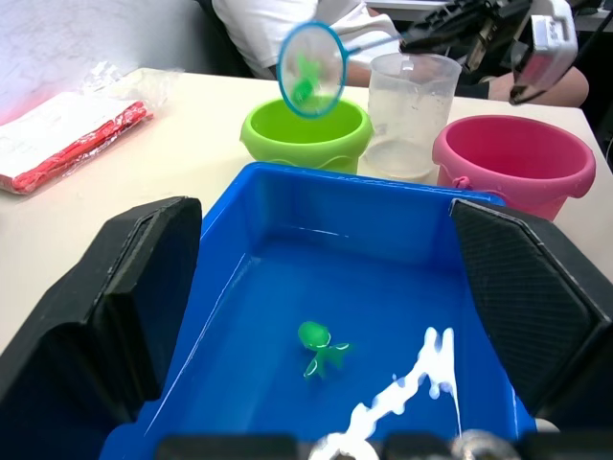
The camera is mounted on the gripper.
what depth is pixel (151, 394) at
The camera is 68 mm from pixel (151, 394).
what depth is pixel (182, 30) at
The camera is 847 mm from pixel (182, 30).
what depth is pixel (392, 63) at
The camera is 373 mm from pixel (392, 63).
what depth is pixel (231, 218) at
The camera is 271 mm from pixel (231, 218).
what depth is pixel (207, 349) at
The camera is 245 mm from pixel (207, 349).
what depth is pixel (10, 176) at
The camera is 420 mm from pixel (10, 176).
